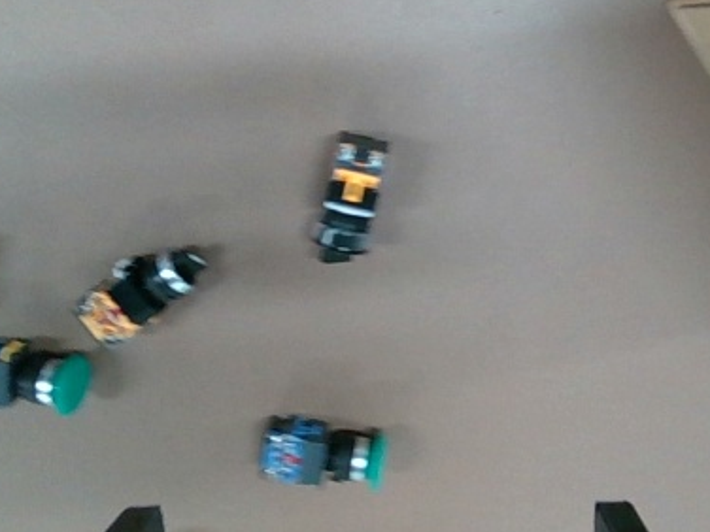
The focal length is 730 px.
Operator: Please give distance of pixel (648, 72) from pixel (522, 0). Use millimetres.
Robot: Roughly 88 mm in a straight line.
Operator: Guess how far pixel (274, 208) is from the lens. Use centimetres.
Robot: 45.6 cm from the camera.
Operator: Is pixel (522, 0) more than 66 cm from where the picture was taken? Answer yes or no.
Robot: no
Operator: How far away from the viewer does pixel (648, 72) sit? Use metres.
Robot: 0.419 m or so.
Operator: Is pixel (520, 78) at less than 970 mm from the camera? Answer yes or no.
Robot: yes
